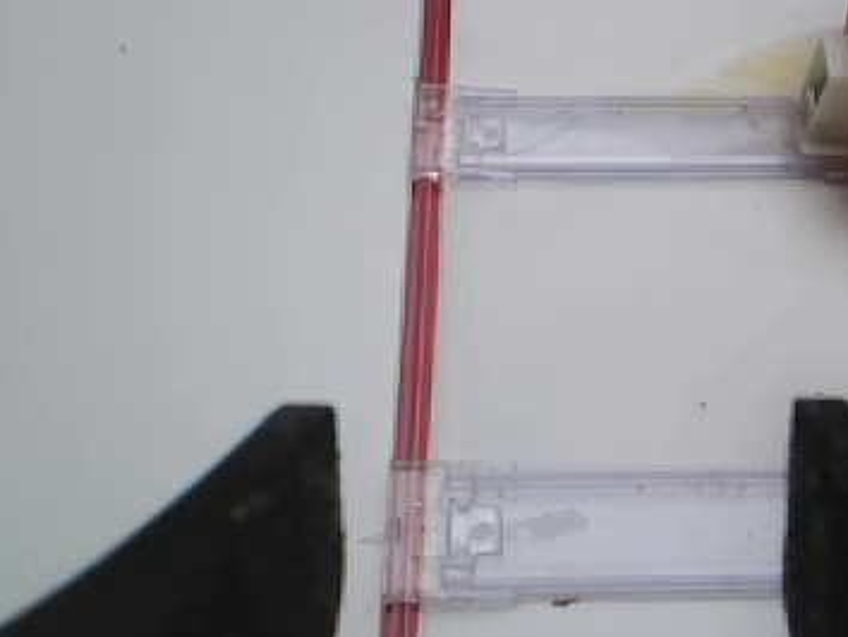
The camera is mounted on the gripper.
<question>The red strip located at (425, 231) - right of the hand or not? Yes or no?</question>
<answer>no</answer>
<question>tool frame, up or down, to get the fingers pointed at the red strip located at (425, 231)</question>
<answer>down</answer>
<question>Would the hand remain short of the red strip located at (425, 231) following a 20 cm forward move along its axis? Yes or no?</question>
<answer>yes</answer>
